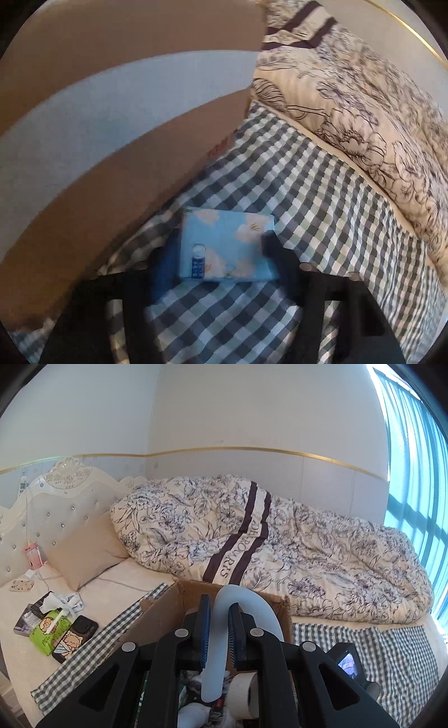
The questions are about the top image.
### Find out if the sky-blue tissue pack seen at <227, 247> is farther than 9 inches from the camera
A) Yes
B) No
B

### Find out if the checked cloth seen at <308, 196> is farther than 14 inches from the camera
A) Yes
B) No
B

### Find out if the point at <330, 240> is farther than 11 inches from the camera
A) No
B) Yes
A

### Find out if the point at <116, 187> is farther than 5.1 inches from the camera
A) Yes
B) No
B

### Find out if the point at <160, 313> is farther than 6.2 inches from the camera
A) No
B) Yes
A

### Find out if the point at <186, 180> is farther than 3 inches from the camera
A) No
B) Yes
B

